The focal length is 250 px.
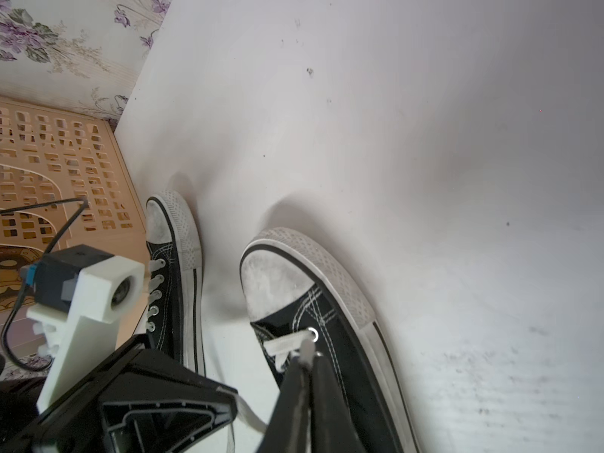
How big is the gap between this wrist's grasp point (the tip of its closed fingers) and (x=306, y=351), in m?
0.006

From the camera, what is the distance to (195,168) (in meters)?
0.296

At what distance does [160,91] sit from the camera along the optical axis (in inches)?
13.41

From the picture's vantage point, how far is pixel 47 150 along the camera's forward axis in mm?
374

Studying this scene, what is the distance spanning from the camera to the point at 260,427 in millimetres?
190

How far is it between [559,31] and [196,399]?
26.6cm

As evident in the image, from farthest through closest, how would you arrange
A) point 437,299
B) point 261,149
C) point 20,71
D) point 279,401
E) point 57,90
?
point 57,90 → point 20,71 → point 261,149 → point 437,299 → point 279,401

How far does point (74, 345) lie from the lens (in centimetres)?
15.5

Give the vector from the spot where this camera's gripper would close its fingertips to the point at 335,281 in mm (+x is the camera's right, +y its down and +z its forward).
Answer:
(20, -18, 67)

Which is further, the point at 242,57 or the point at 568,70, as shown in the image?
the point at 242,57

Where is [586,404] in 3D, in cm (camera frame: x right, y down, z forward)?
(12.6, 7.3, 11.2)

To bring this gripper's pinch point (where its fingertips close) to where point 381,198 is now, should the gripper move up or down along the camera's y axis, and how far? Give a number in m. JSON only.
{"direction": "up", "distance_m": 0.067}

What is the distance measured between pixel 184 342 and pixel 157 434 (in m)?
0.128

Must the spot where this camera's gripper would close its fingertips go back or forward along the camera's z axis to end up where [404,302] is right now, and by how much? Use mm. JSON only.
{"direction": "forward", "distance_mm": 61}

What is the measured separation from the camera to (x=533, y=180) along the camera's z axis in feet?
0.382

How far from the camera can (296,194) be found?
20.2 cm

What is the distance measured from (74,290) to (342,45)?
222mm

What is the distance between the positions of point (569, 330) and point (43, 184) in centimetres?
63.3

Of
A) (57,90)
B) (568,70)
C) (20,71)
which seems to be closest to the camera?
(568,70)

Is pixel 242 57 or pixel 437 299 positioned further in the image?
pixel 242 57

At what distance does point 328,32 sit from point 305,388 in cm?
19.8

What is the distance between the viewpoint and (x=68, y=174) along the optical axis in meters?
0.369

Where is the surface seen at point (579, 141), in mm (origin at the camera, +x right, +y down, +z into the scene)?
(118, -33, 106)

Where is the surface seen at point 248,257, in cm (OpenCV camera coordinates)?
(-3.9, 2.1, 18.6)

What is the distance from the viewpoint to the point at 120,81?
16.27 inches

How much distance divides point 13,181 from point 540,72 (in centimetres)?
62.3

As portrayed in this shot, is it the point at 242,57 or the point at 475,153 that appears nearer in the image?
the point at 475,153
